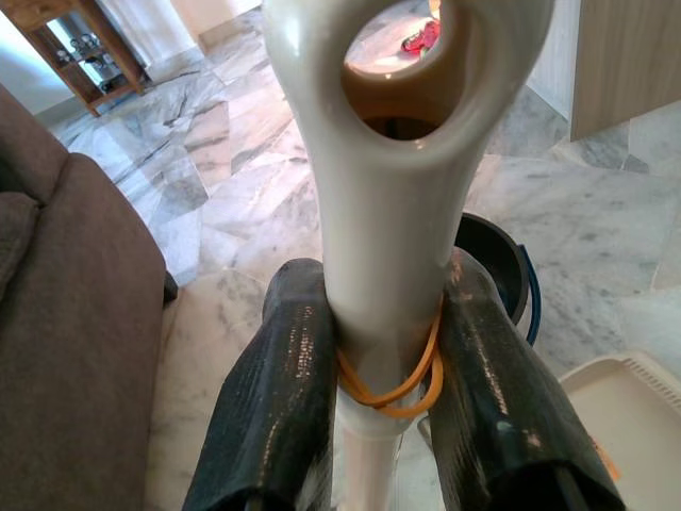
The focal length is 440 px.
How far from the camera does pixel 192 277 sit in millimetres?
1241

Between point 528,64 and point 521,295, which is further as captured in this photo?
point 521,295

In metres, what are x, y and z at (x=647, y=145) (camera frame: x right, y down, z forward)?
(0.704, -0.253, 1.005)

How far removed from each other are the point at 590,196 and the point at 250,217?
2.990 feet

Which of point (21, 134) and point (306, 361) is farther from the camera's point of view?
point (21, 134)

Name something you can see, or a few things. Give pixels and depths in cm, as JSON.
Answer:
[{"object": "broom handle", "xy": [394, 213], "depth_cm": 6.0}]

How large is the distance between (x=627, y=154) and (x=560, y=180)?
160 mm

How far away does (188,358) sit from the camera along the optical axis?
1.052m

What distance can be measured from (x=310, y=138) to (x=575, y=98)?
1.135 metres

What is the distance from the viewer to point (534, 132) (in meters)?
1.154

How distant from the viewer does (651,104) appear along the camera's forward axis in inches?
41.48

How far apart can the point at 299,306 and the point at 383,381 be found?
0.082 feet

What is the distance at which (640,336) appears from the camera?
763 millimetres

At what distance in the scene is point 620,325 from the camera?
787mm

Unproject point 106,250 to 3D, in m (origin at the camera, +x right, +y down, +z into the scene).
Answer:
(-0.491, -0.007, 0.889)

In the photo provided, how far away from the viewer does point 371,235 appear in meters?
0.062

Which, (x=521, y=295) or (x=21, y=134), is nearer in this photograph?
(x=521, y=295)

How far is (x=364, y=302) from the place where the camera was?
70mm
